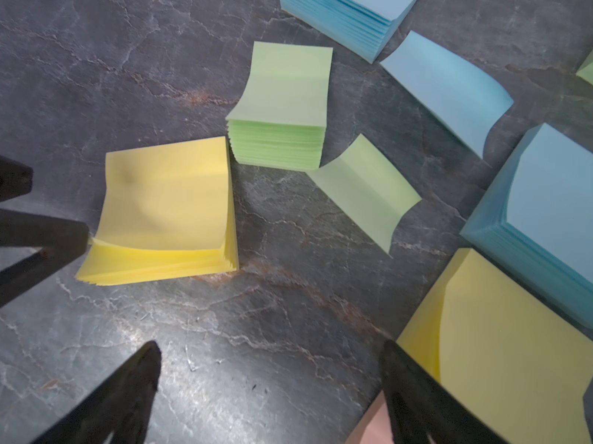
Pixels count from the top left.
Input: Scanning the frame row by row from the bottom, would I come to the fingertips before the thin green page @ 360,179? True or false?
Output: True
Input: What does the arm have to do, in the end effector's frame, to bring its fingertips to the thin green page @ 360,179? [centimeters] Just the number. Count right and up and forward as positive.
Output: +6, +4, +8
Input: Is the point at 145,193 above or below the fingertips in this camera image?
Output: Above
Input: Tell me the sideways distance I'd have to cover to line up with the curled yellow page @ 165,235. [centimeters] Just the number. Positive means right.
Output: -6
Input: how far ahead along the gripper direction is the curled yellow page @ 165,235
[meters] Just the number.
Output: 0.06
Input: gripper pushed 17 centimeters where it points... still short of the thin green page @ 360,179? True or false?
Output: False
